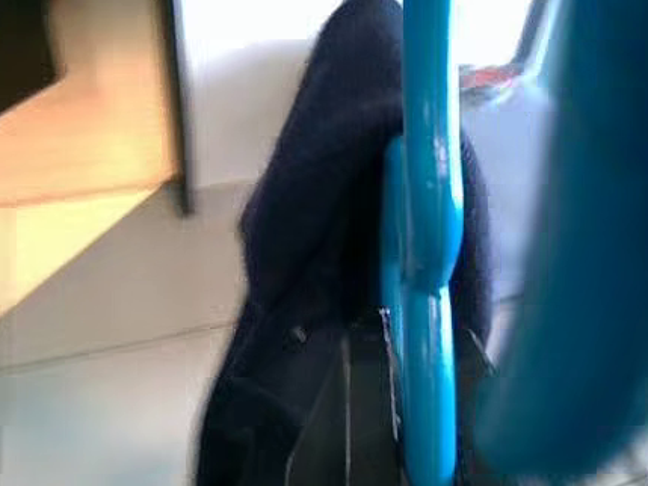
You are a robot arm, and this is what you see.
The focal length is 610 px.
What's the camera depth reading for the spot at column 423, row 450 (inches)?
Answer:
2.7
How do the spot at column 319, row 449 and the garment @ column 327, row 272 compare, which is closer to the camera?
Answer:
spot at column 319, row 449
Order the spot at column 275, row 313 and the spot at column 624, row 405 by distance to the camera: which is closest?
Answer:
spot at column 624, row 405
